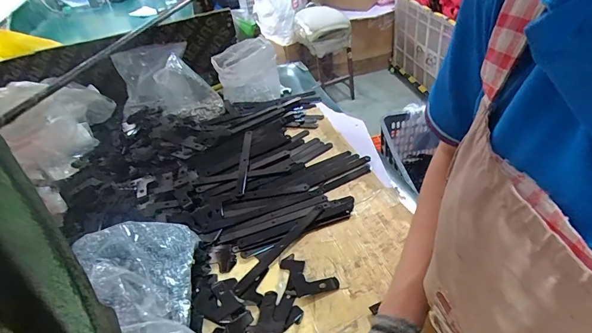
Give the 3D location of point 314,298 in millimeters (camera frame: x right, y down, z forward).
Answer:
(25, 181, 484)

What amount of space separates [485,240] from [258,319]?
0.36 meters

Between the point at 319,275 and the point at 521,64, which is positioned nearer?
the point at 521,64

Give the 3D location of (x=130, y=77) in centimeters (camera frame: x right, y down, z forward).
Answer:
(-48.3, -26.1, 103.3)

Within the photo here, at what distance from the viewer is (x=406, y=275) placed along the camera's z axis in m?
0.38

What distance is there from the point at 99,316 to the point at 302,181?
52.3 centimetres

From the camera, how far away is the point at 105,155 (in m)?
0.81

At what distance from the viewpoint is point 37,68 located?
3.369 feet

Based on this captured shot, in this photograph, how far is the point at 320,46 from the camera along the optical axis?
2.30m

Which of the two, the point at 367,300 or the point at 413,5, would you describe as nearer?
the point at 367,300

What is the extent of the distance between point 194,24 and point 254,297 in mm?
814

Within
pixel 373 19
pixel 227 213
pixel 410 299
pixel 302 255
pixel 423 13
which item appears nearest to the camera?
pixel 410 299

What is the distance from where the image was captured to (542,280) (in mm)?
159

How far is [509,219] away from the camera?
0.17 m

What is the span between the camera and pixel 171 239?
0.55m

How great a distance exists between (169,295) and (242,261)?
119mm

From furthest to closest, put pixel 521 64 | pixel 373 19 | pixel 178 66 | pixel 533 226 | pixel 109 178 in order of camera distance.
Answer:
1. pixel 373 19
2. pixel 178 66
3. pixel 109 178
4. pixel 521 64
5. pixel 533 226

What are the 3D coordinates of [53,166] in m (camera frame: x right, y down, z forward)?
(-0.509, 0.001, 0.747)

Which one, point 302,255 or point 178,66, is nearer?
point 302,255

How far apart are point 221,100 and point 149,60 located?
0.31m

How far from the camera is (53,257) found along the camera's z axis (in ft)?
0.54

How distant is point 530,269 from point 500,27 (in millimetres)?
138

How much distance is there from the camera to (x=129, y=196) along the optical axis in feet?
2.30
